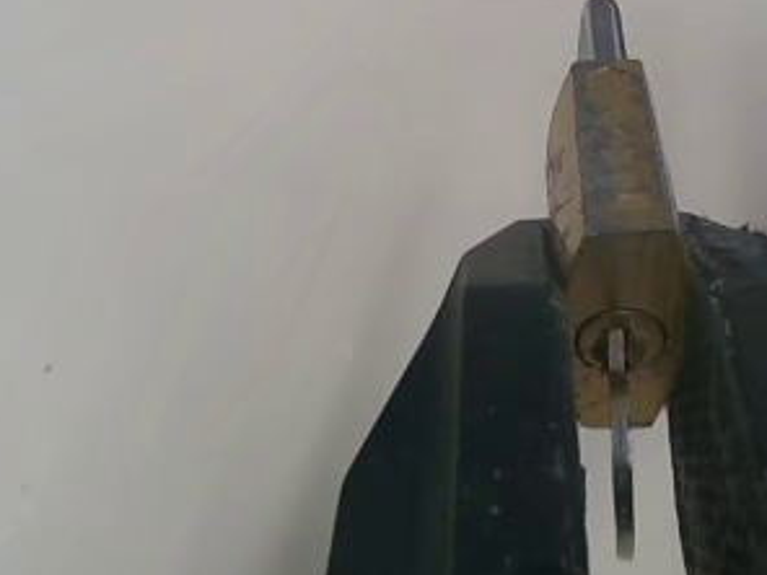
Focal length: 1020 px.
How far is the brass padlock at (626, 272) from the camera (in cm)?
9.0
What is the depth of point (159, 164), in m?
0.252
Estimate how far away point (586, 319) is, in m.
0.089
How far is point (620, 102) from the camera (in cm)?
10.4
